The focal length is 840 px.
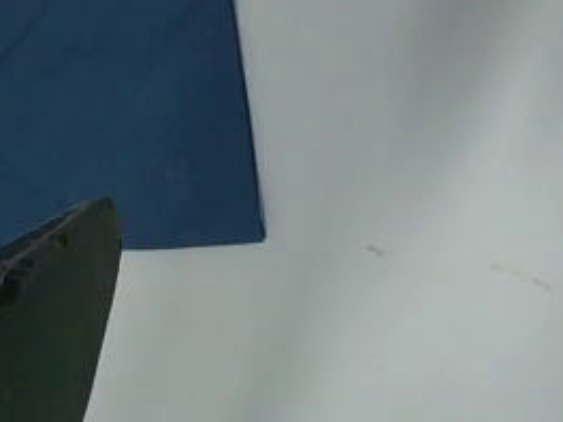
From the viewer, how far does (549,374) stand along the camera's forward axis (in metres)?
0.323

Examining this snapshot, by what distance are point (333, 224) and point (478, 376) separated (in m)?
0.083

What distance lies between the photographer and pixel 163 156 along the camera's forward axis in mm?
333

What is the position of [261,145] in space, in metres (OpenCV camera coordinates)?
(-0.007, -0.026, 0.324)

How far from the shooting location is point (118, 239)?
0.157 metres

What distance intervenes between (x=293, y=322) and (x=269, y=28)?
11.8cm

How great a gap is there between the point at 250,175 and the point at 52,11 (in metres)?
0.100

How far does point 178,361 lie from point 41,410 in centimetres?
24.4

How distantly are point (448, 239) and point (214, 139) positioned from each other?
0.321ft

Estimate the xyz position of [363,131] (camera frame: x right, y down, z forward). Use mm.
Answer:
(31, -30, 312)

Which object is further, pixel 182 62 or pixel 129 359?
pixel 129 359

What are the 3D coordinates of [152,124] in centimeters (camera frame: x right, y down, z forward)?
(-5.0, -3.4, 33.0)

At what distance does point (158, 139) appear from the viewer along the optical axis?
33.1 centimetres

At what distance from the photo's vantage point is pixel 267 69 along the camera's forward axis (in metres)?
0.314

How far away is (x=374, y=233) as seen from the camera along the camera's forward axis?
323 millimetres

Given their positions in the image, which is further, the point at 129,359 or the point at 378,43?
the point at 129,359

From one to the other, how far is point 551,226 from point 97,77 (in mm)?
183

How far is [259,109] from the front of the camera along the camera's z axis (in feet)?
1.049

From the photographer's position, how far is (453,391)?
0.335m

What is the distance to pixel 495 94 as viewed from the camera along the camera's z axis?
0.295 metres
